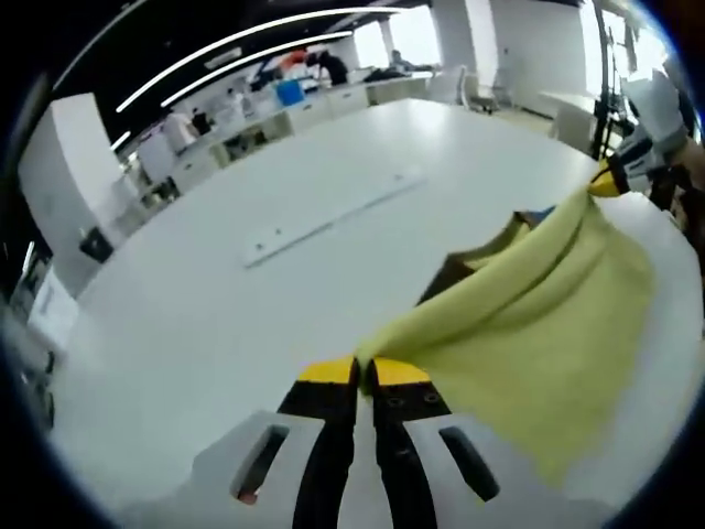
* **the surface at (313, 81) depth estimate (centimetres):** 400.4
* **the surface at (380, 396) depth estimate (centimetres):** 7.8
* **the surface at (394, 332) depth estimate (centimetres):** 12.3
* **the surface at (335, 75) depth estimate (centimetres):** 320.4
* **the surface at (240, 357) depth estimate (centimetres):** 18.4
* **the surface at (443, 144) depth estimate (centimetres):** 40.5
